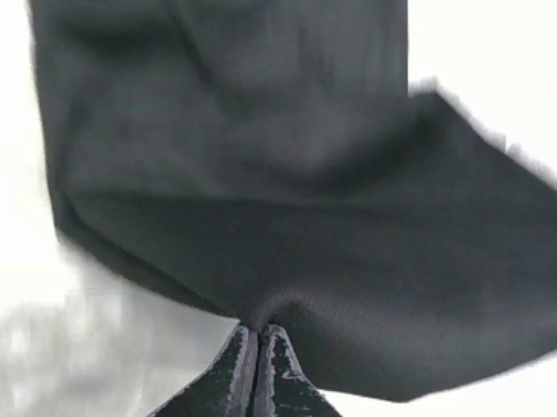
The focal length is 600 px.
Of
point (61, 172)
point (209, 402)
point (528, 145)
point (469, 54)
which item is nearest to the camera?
point (209, 402)

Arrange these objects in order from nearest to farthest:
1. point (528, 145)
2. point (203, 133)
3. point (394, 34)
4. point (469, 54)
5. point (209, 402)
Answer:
point (209, 402), point (203, 133), point (394, 34), point (469, 54), point (528, 145)

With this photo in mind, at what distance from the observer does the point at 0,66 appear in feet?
0.81

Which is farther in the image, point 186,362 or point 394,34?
point 394,34

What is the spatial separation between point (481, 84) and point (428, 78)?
0.172 feet

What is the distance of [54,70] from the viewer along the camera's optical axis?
259 mm

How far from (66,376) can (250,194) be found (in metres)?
0.12

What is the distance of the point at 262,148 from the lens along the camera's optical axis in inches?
12.21

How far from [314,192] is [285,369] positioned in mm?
212

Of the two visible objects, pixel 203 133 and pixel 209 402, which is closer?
pixel 209 402

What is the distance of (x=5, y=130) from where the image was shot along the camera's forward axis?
249 millimetres

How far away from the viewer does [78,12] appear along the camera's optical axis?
263 millimetres

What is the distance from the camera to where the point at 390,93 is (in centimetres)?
35.8

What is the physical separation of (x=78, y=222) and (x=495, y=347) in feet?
0.59

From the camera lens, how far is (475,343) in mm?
177

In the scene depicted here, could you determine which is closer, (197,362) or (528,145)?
(197,362)

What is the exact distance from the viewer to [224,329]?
0.31m

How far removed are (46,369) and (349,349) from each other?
16.2 centimetres

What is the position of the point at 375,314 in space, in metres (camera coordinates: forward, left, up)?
(0.161, -0.027, -0.029)

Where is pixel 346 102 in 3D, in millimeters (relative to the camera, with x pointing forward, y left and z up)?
(341, -38, 59)

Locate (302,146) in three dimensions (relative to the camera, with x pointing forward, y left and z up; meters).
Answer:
(0.320, -0.013, 0.032)

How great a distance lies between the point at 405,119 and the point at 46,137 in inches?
7.87

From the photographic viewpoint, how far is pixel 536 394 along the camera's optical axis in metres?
0.47
